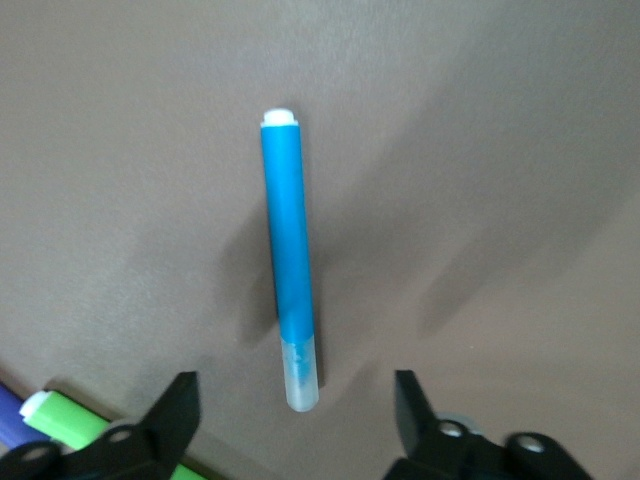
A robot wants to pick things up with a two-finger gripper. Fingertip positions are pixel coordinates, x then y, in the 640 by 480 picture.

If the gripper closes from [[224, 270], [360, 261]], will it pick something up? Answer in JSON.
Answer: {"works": true}

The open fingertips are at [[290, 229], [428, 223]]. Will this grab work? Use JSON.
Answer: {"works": false, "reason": "finger_hits_object"}

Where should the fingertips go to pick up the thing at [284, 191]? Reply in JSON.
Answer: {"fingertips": [[249, 271], [335, 265]]}

